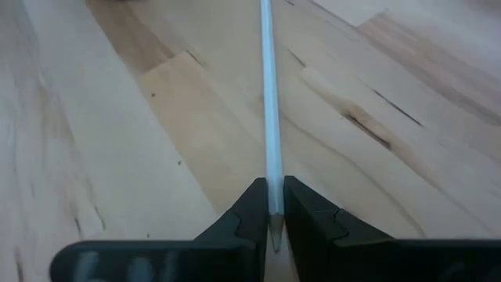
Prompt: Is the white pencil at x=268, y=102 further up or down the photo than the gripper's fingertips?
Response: up

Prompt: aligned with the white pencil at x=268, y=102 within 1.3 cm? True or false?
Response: false

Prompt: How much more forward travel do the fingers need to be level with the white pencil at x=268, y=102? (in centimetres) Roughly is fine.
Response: 2 cm

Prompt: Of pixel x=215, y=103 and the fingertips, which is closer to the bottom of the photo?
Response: the fingertips

